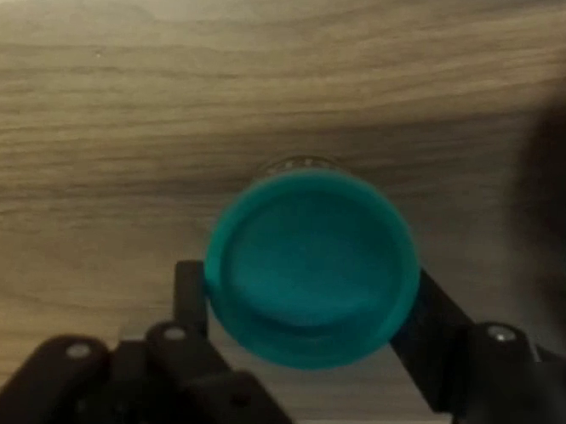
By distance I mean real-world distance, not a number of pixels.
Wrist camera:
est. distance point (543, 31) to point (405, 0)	1.5 inches
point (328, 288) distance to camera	6.3 inches
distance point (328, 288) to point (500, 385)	2.3 inches
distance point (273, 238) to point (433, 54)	3.0 inches
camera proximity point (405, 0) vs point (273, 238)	point (273, 238)
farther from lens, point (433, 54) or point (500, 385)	point (433, 54)
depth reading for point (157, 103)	7.6 inches
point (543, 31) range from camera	7.4 inches
